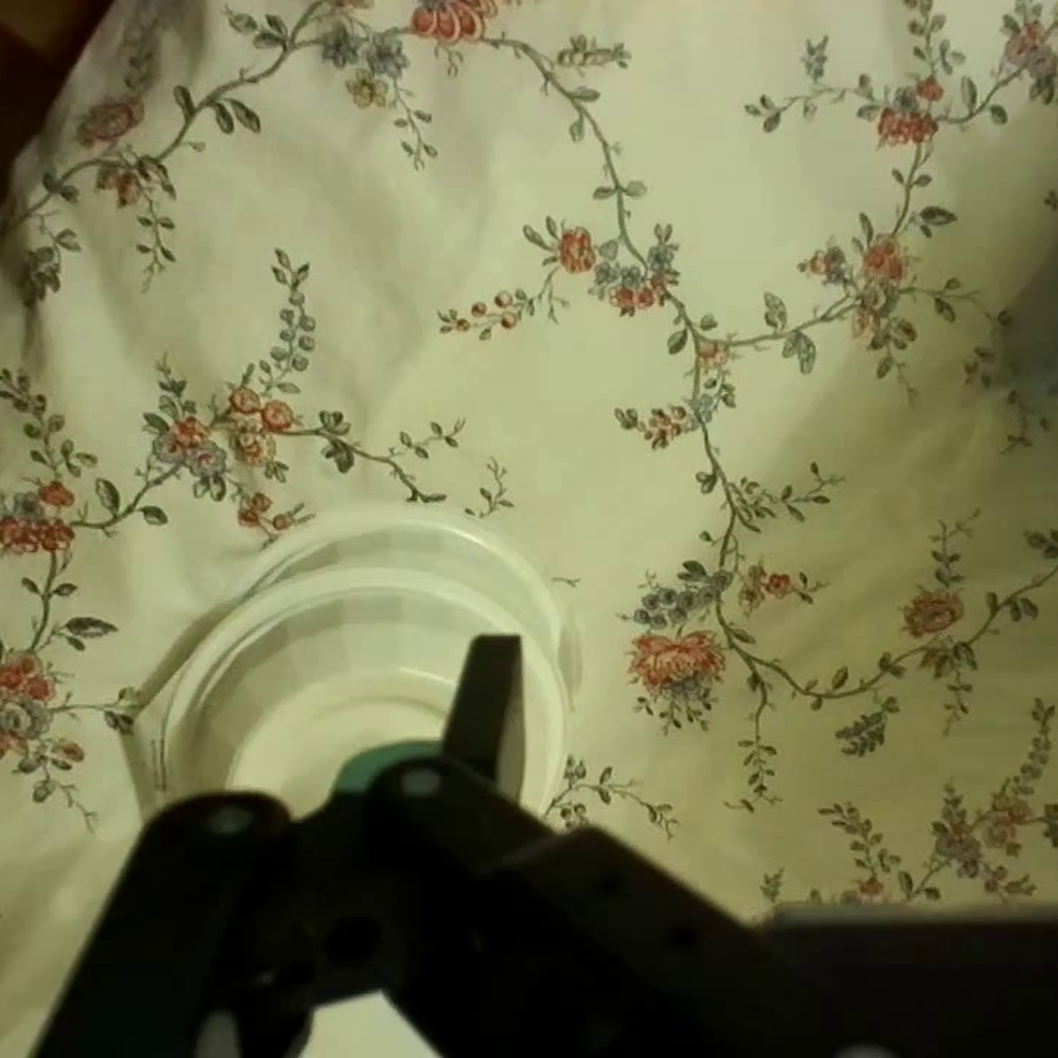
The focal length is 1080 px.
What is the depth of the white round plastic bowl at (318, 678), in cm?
36.5
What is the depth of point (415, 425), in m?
0.383
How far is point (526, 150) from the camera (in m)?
0.369
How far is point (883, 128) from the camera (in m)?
0.399
